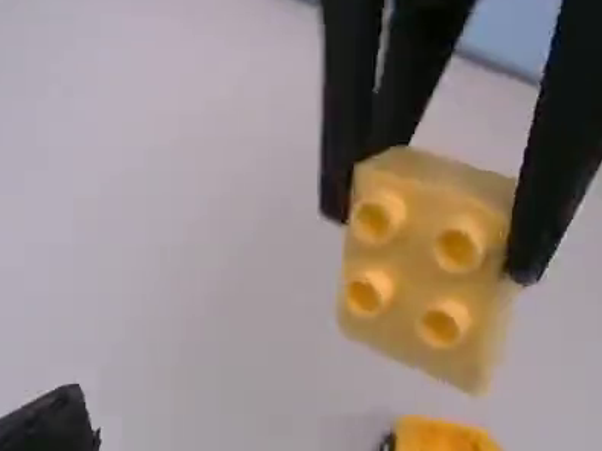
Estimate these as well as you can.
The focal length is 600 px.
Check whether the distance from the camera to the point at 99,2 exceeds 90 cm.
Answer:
No
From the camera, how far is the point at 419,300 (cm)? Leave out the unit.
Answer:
11.1
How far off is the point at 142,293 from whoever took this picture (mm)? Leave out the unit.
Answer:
366
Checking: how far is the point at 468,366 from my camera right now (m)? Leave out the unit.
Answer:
0.111
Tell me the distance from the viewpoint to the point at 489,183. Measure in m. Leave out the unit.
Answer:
0.109
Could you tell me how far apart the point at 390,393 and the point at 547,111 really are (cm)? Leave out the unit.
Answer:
27.7
